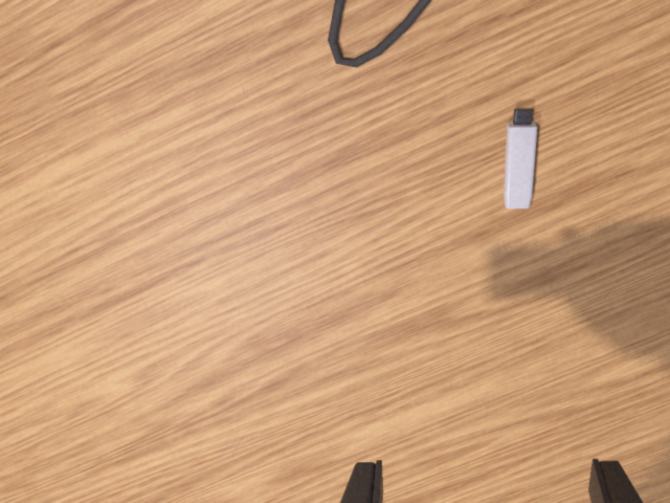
### What side-to-side motion aligns the claw with the surface at (204, 324) (m)?
0.12 meters to the left.

### With a tolerance of 0.019 meters, is the gripper pointed at the plug at (519, 159)? Return a boolean.
False

### Give the sideways, vertical and forward/back distances from the fingertips to the surface at (505, 494). I need it in m.
0.03 meters to the right, 0.25 meters down, 0.23 meters forward.

